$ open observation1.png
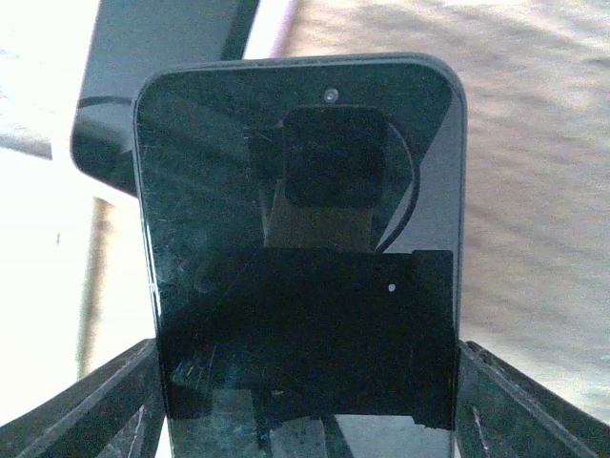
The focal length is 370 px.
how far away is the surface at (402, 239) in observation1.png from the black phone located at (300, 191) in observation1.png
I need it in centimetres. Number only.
2.5

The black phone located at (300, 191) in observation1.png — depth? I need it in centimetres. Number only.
8.1

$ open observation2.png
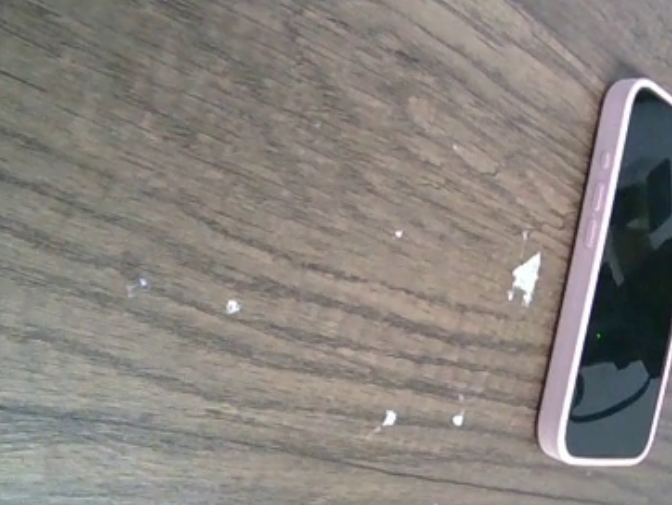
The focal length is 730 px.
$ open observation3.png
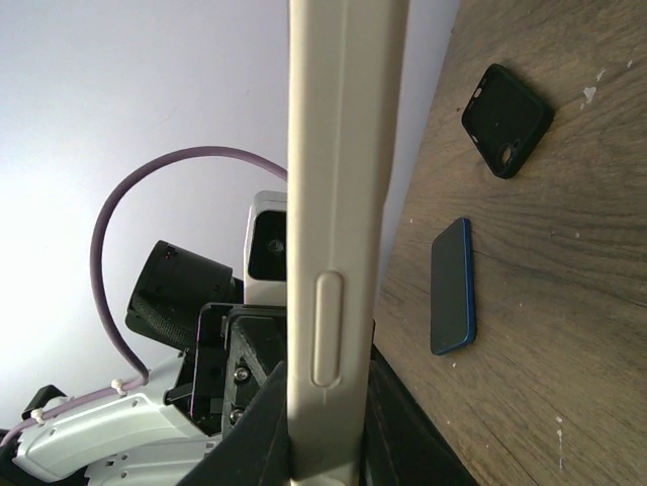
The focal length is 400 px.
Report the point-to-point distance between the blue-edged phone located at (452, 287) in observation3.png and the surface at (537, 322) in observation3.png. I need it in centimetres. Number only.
12.3

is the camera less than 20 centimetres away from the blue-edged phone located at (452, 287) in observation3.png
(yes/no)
no

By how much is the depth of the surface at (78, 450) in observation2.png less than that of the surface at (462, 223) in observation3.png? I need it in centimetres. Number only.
27.4

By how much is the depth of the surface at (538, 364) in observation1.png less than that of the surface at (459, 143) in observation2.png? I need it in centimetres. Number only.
11.4

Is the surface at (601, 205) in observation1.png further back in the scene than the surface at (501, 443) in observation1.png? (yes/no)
yes

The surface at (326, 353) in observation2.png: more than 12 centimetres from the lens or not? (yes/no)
yes

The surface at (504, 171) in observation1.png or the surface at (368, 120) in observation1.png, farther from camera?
surface at (504, 171) in observation1.png

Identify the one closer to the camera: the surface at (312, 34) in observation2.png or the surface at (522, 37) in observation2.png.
surface at (312, 34) in observation2.png

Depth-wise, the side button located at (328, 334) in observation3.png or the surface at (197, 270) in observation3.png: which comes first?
side button located at (328, 334) in observation3.png

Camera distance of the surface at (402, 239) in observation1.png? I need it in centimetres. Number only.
8.2

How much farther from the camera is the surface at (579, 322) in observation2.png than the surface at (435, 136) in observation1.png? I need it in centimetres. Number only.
18.9

